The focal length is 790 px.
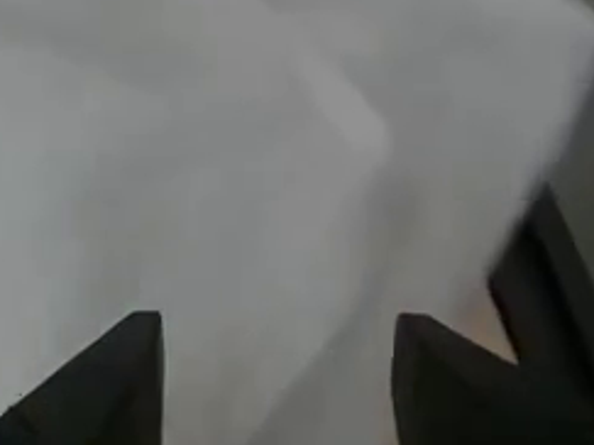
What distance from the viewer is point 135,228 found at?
157mm

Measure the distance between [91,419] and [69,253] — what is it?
0.09m

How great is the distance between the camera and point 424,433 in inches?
3.75

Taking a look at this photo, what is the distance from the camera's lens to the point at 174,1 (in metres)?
0.18

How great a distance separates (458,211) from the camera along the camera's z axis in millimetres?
161

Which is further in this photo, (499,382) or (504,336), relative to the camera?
(504,336)

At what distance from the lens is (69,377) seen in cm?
8.1

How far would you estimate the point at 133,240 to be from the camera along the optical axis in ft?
0.51

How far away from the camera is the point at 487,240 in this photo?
15.9 cm

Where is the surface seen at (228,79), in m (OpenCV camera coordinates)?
(-0.015, -0.031, 0.168)

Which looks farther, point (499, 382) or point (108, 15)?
point (108, 15)

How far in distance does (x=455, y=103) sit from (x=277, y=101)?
37 millimetres

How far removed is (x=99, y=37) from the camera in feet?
0.57

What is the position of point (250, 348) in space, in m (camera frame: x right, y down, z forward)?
(-0.009, 0.024, 0.149)

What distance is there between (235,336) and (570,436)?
8.4 centimetres

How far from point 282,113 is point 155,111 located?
2.7 centimetres

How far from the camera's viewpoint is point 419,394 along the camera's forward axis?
97mm

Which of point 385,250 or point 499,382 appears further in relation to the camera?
point 385,250

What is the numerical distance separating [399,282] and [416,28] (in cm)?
5.8

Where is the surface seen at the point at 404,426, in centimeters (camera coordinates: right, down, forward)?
(1.3, 2.6, 10.2)
